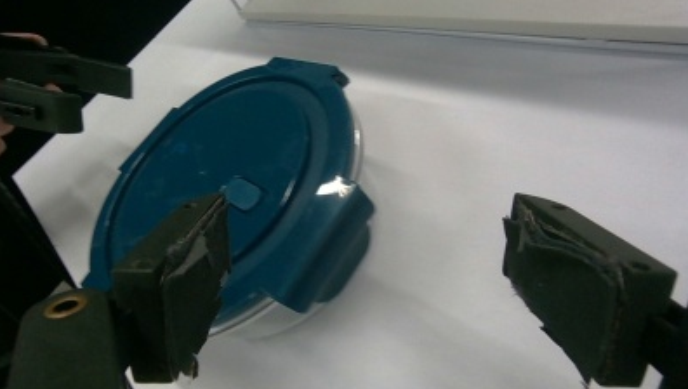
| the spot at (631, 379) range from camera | 6.8 cm |
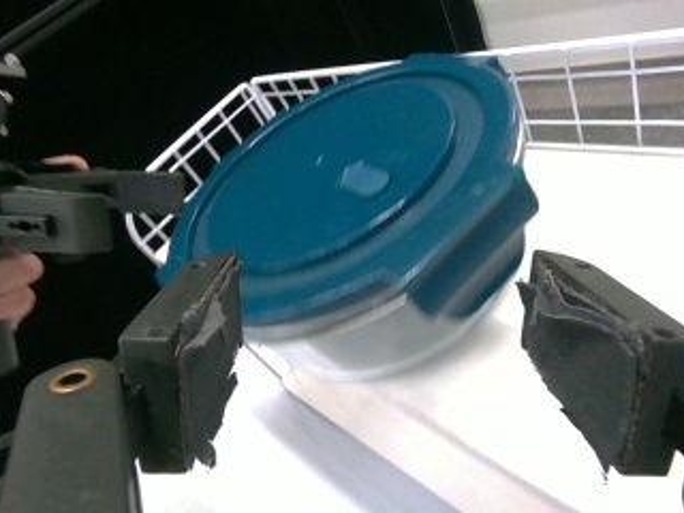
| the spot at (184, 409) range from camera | 7.3 cm |
